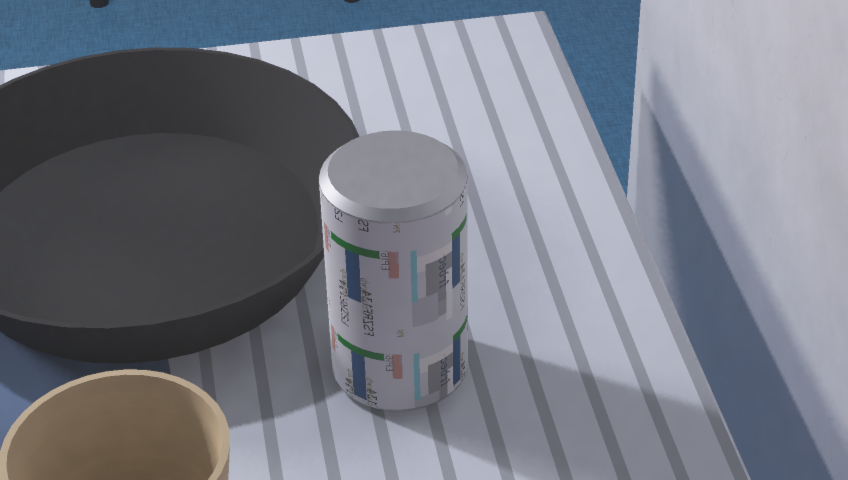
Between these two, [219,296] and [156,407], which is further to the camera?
[219,296]

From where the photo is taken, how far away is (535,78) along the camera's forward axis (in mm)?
1039

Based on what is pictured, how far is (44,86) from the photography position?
0.974 meters

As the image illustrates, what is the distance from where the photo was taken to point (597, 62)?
2454 mm

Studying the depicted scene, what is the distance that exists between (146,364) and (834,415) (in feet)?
1.120

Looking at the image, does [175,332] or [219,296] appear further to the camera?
[219,296]

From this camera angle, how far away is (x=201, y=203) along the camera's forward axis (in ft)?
3.093

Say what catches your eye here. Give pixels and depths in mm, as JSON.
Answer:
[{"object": "can", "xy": [396, 268], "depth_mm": 761}]

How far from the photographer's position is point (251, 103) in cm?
98.0

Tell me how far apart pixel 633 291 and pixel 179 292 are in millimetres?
232

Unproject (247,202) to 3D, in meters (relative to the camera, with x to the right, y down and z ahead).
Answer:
(-0.096, -0.020, 0.943)

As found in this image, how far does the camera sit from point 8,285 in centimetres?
89.2

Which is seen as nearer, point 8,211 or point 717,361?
point 8,211

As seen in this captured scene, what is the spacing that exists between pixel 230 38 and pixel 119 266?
1.651 meters

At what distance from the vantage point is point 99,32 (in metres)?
2.539

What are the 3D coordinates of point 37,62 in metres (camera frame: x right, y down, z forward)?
(-0.554, -0.254, 2.480)

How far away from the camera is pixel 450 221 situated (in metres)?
0.759

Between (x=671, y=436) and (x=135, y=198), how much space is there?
1.077ft
